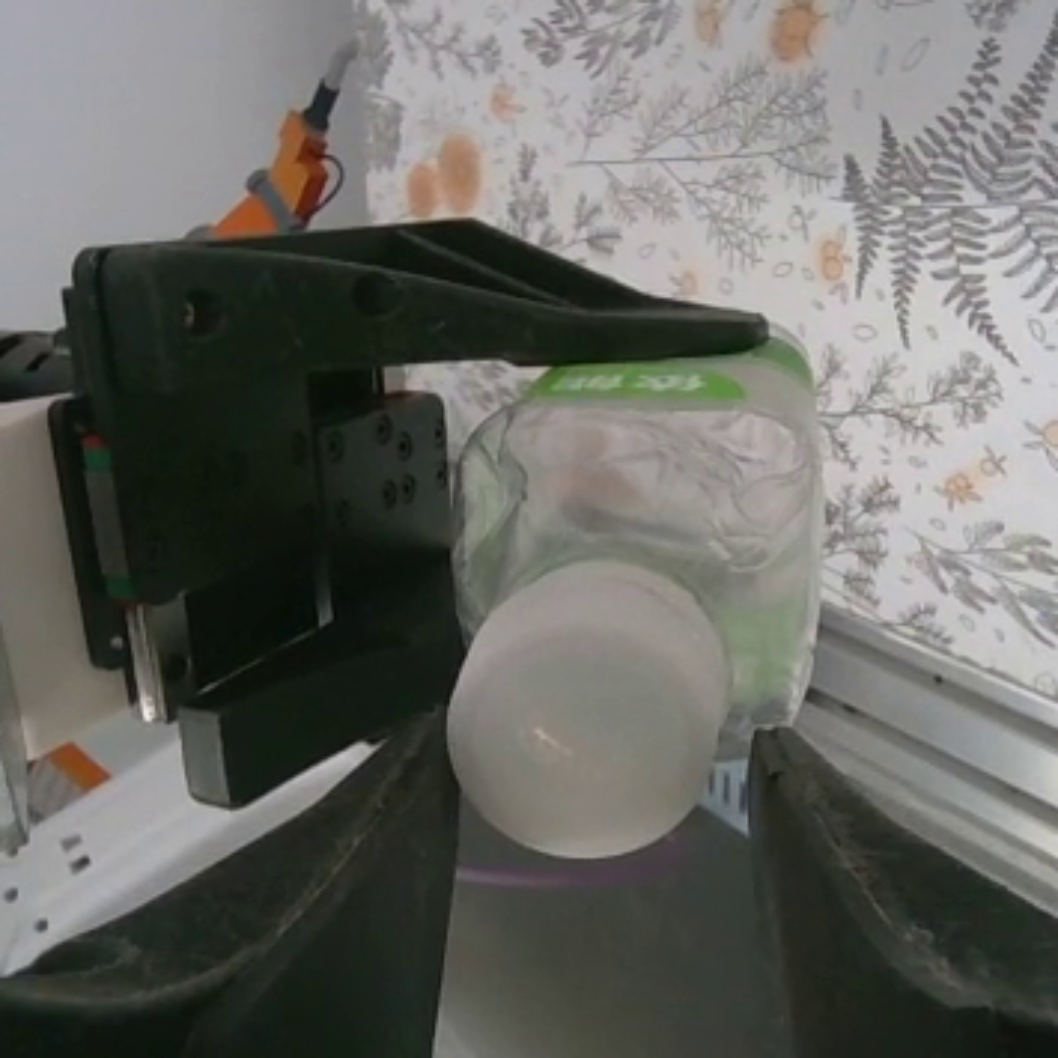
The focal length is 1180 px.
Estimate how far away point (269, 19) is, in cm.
68.1
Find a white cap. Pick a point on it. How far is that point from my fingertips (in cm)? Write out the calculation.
Where the fingertips would meet: at (602, 742), depth ≈ 14.9 cm
White cap: at (594, 683), depth ≈ 13.5 cm
Ahead = object depth − fingertip depth = 13.5 − 14.9 = -1.4 cm
Right of the fingertips ≈ -0.1 cm
Down from the fingertips ≈ -0.8 cm
Distance = √(ahead² + right² + down²) = √((-1.4)² + (-0.1)² + (-0.8)²) = 1.6 cm
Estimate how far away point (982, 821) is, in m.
0.44
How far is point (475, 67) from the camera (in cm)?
57.1
